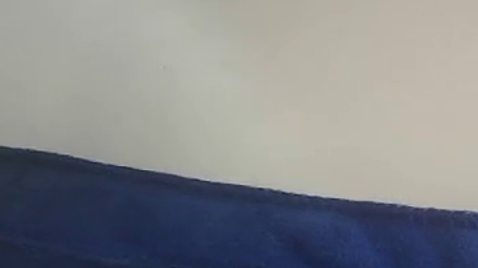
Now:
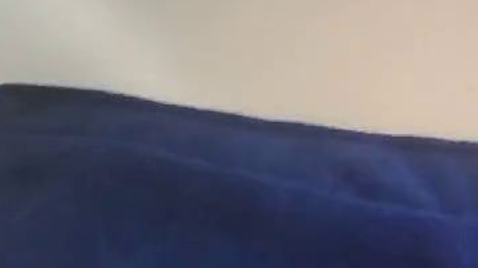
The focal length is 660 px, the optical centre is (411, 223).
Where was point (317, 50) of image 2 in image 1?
[331, 80]
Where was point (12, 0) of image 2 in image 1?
[7, 6]
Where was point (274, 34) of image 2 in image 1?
[284, 58]
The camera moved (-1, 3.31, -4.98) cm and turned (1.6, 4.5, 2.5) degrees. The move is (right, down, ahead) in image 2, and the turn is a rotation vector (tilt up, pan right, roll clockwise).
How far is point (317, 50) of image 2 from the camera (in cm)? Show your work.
In image 1: (331, 80)
Lens distortion: small
With the camera's turn undone = (331, 80) rotated by (-1.6, -4.5, -2.5) degrees = (273, 102)
Shift in y = 102 - 50 = 52 px
Pixels from centre = 102 - 223 = -121 px
Depth = (focal length * move down - pixels from centre * move ahead) / shift = (660 * 3.31 - (-121) * (-4.98)) / 52 = (2184.6 - 602.58) / 52 = 1582.02 / 52 = 30.4 cm
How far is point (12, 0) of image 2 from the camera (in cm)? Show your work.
In image 1: (7, 6)
Lens distortion: small
With the camera's turn undone = (7, 6) rotated by (-1.6, -4.5, -2.5) degrees = (-73, 35)
Shift in x = -73 - 12 = -85 px
Pixels from centre = -73 - 411 = -484 px
Depth = (focal length * move right - pixels from centre * move ahead) / shift = (660 * (-1) - (-484) * (-4.98)) / (-85) = (-660 - 2410.32) / (-85) = -3070.32 / (-85) = 36.1 cm
